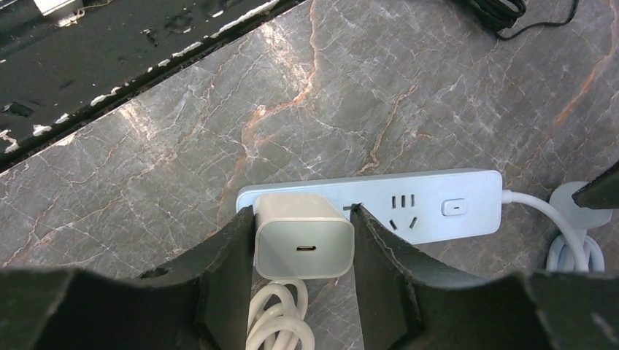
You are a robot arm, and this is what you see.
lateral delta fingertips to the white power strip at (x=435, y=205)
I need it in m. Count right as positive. 0.082
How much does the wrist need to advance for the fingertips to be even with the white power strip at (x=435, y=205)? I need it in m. 0.029
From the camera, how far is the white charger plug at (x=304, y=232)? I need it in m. 0.126
